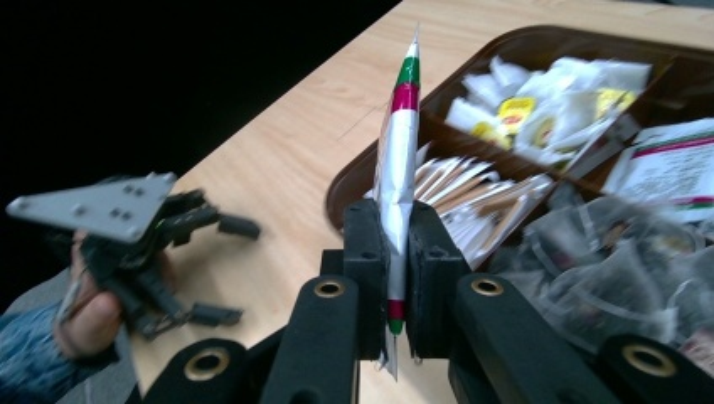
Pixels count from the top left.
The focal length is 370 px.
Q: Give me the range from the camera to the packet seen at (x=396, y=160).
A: 9.2 cm
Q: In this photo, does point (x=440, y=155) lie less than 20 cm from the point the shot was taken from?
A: No
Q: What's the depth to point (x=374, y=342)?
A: 7.9 cm
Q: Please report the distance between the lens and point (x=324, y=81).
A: 49.7 cm
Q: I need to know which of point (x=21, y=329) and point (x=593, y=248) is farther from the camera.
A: Point (x=21, y=329)
